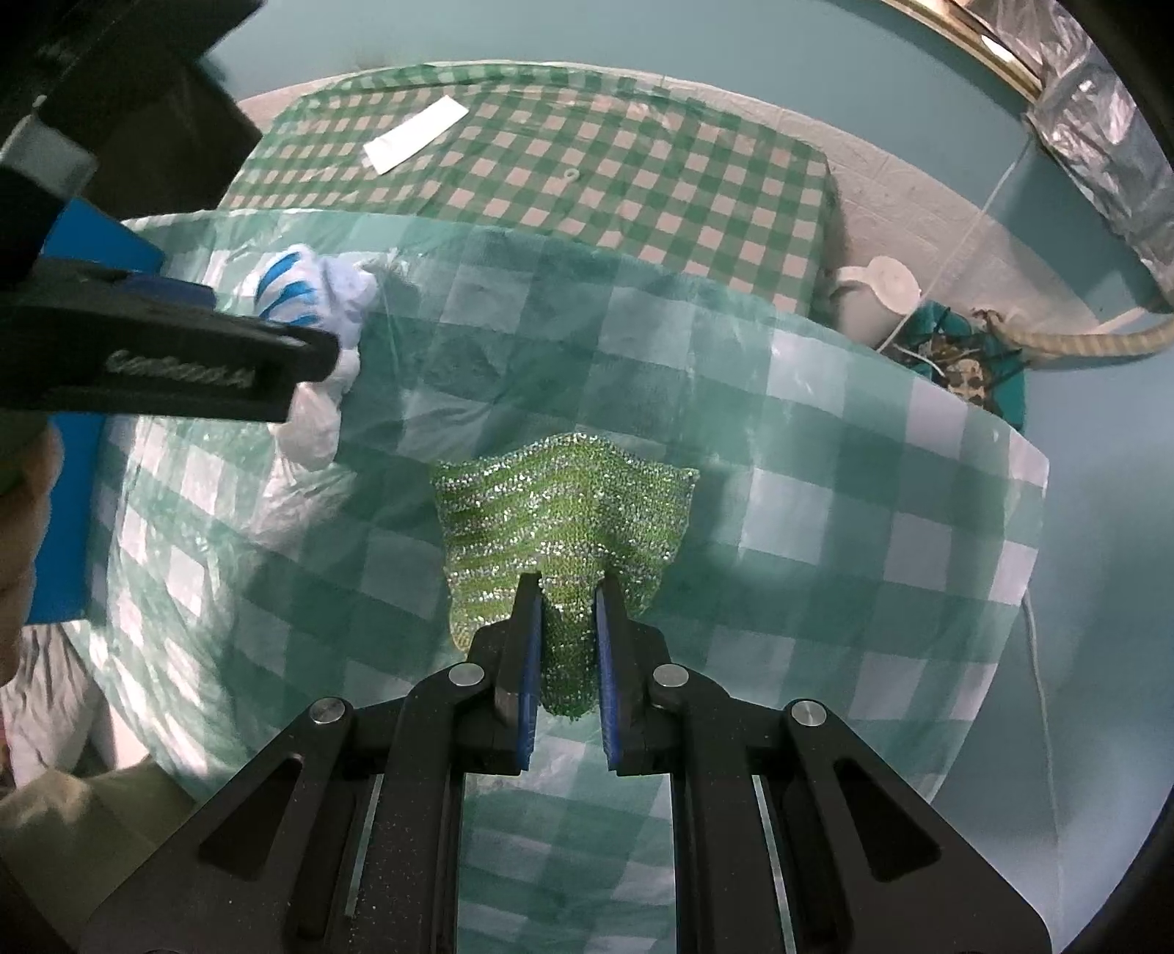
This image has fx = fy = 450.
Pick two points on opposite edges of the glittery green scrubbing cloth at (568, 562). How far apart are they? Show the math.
Real size ~ 7.4 cm
Opposite edges: (435, 493), (649, 605)
Size in the image = sqrt((649 - 435)**2 + (605 - 493)**2) = 242 px
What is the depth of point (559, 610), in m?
0.111
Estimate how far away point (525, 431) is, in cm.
17.1
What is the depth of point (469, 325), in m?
0.179
